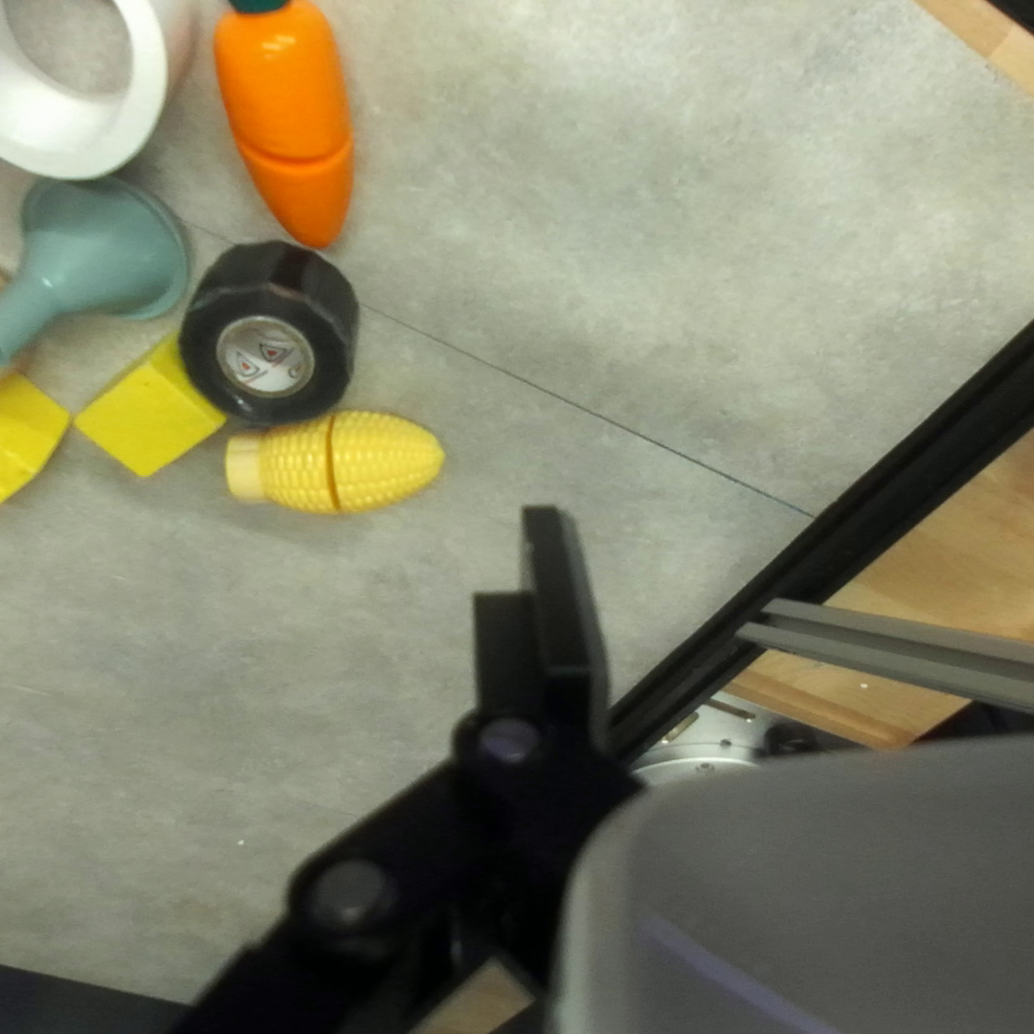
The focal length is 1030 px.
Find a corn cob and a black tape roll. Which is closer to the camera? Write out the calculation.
Corn cob: at (335, 462), depth ≈ 36.2 cm
Black tape roll: at (268, 333), depth ≈ 32.9 cm
Comparison: 32.9 < 36.2
Answer: black tape roll
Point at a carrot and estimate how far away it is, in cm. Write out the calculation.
Location: (285, 116)
Opposite edges: (232, 136), (350, 112)
Apparent span = √((350 − 232)² + (136 − 112)²) = 120 px
Physical span ≈ 3.3 cm
Depth = focal length × physical span ÷ apparent span = 1030 × 3.3 ÷ 120 = 28.3 cm
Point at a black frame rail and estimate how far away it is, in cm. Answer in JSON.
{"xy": [953, 430], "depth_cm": 36.8}
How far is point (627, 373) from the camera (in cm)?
37.2
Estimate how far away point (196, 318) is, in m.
0.326
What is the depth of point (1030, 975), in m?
0.065
